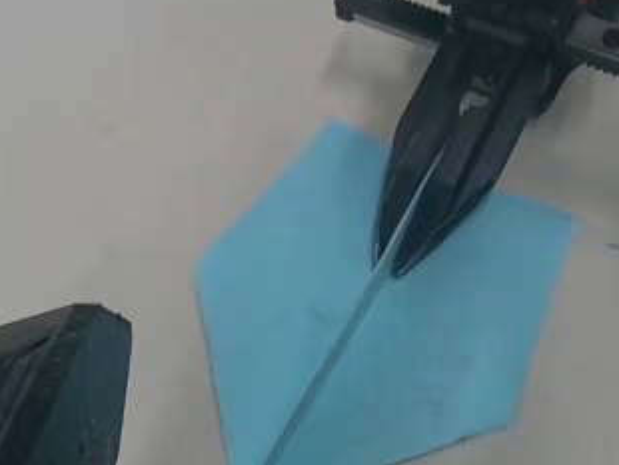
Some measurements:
1. How far does the camera sit from the point at [122, 328] (inches)? No need to be exact.
4 inches.
2. please estimate depth for the point at [216, 184]
[inches] No need to be exact.
10 inches.
3. Estimate the distance from the camera to the point at [176, 150]. [inches] No need to be exact.
11 inches.
4. Depth estimate for the point at [288, 148], please. [inches] No need to be exact.
10 inches.
5. What is the Euclidean distance between the point at [550, 456] and the point at [216, 184] (inches)? No need to be exact.
5 inches.
6. Tell me how far it is between the point at [288, 148] and the point at [258, 366]. [inches] No need to be exact.
3 inches.
7. Looking at this photo, what's the depth of the point at [520, 392] (inches)? No need to be exact.
8 inches.
8. Are the camera and the point at [258, 366] less than 4 inches apart? Write 1 for yes and 0 for no.
0
